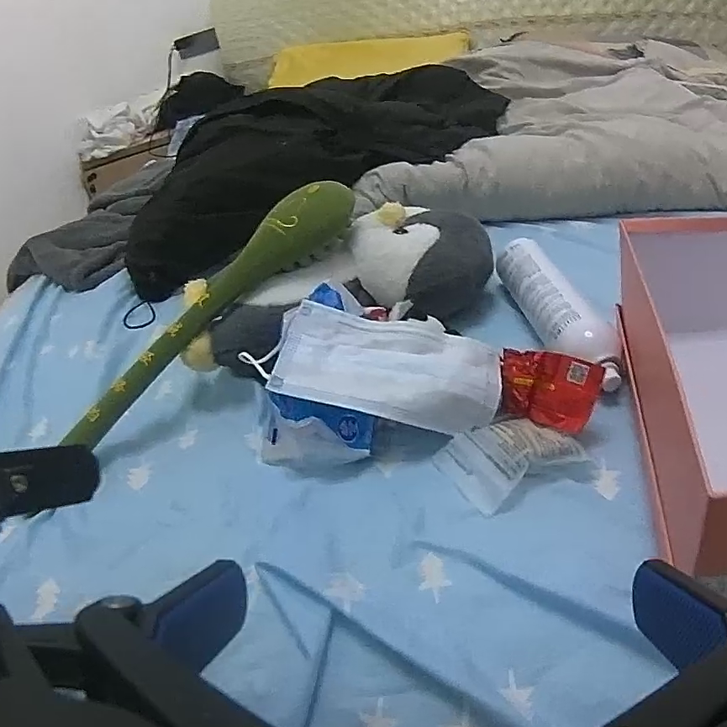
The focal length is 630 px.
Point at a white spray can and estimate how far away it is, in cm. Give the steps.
Location: (549, 301)
Edges: (539, 337), (582, 298)
Span in pixels = √((582 - 539)² + (337 - 298)²) = 58 px
Actual span ≈ 5.2 cm
Depth = focal length · actual span / span in pixels = 630 · 5.2 / 58 = 56.5 cm
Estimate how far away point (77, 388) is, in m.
0.64
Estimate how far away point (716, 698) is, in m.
0.06
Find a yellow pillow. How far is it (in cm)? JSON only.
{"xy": [297, 65], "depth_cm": 169.7}
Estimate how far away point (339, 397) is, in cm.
45.7
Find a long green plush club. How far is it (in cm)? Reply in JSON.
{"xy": [306, 218], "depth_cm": 55.0}
